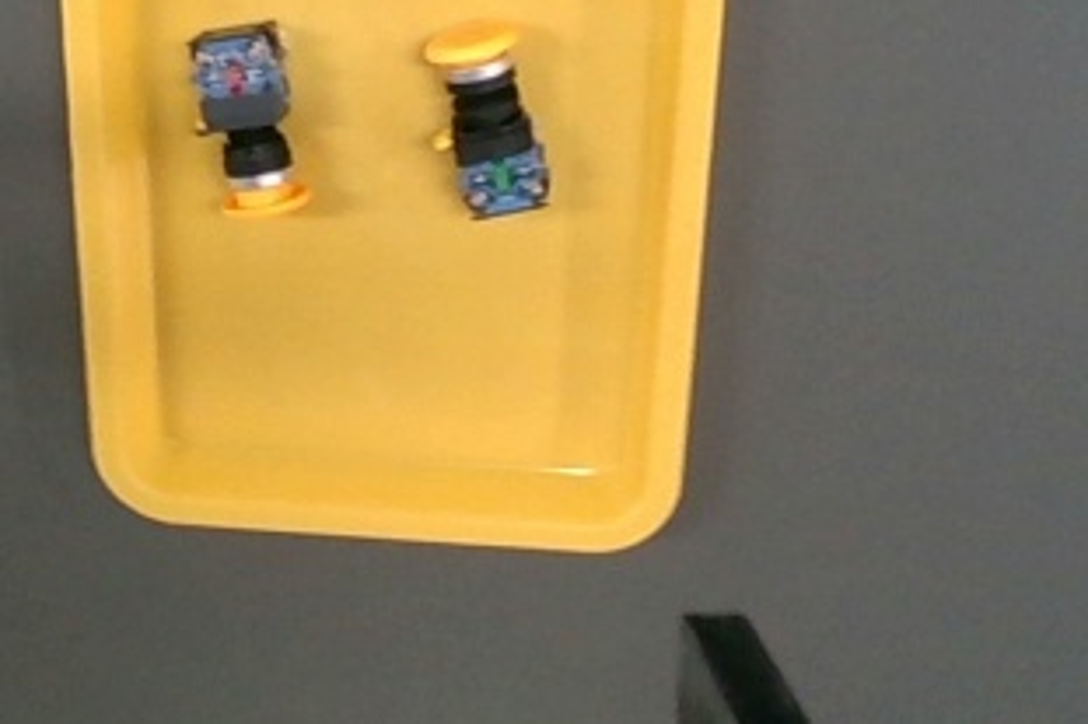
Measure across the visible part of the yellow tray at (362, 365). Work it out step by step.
True span: about 26.3 cm
Opposite edges: (76, 157), (709, 169)
Span in the image = sqrt((709 - 76)^2 + (169 - 157)^2) = 633 px
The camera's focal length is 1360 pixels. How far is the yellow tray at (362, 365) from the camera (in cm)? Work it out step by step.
Distance = focal length * true span / span in the image = 1360 * 26.3 / 633 = 56.5 cm
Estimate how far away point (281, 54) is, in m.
0.57
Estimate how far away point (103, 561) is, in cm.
67.3
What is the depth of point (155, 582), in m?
0.67
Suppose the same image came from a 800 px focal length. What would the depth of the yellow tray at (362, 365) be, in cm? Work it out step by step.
Distance = focal length * true span / span in the image = 800 * 26.3 / 633 = 33.2 cm
